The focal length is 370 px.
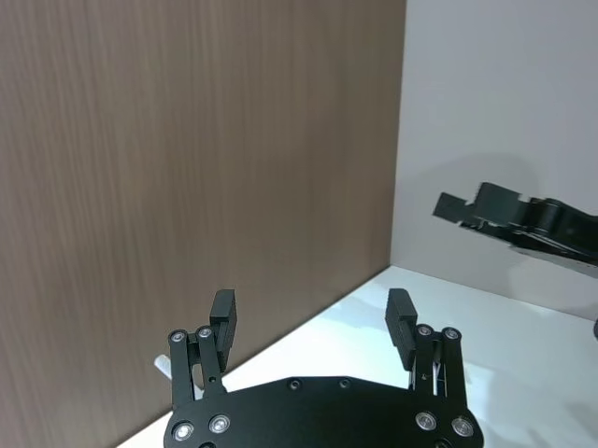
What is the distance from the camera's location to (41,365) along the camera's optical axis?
12.13 inches

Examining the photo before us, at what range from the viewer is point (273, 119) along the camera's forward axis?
0.456 metres

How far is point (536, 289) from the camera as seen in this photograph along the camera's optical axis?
0.672 m

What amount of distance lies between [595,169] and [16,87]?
72.3 cm

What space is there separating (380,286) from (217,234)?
1.401 feet

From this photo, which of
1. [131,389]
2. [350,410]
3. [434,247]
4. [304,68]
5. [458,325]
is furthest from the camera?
[434,247]

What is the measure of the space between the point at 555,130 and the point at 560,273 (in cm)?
25.0

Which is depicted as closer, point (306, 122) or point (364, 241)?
point (306, 122)

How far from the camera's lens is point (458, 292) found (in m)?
0.728

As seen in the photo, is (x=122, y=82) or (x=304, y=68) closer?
(x=122, y=82)

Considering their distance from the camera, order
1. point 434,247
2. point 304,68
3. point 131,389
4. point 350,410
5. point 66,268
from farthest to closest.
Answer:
point 434,247, point 304,68, point 131,389, point 66,268, point 350,410

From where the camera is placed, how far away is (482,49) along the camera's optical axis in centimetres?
59.1

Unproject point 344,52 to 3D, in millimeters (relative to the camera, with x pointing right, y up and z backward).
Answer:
(67, 252, -533)

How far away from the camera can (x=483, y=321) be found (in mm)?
630

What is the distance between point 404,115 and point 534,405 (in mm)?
508

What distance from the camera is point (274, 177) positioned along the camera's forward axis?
1.569 ft

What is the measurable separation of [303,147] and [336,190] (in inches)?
4.57

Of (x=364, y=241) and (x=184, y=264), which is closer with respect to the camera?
(x=184, y=264)

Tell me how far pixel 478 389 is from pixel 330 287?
0.274 meters

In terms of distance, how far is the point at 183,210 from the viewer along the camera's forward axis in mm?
384

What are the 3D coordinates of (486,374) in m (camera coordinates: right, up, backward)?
(0.257, -0.204, -0.498)

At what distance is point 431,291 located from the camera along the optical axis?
728mm

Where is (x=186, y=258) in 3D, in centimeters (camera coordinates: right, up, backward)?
(-12.1, -3.5, -39.9)
